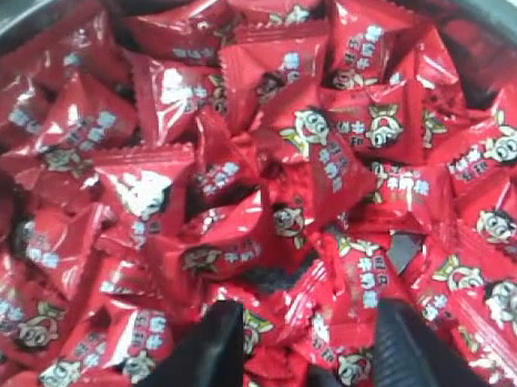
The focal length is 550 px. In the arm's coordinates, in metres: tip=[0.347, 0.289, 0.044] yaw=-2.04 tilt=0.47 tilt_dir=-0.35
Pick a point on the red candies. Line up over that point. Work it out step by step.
Red candies: pixel (327, 161)
Where the gripper would land: (317, 314)
Gap right in the picture ≈ 0.002 m
Gap up in the picture ≈ 0.045 m
Picture right, in the arm's axes = (cos(yaw), sin(yaw)) = (cos(-2.04), sin(-2.04)) = (-0.452, -0.892)
Picture up, in the arm's axes = (-sin(yaw), cos(yaw)) = (0.892, -0.452)
Move = gap right * picture right + gap up * picture up = 0.002 * (-0.452, -0.892) + 0.045 * (0.892, -0.452) = (0.039, -0.022) m
New position = tip + move = (0.347, 0.289) + (0.039, -0.022) = (0.386, 0.267) m
Length of the move = sqrt(0.039^2 + (-0.022)^2) = 0.045 m
Already lined up (within 0.02 m)? 0.045 >= 0.02, so no
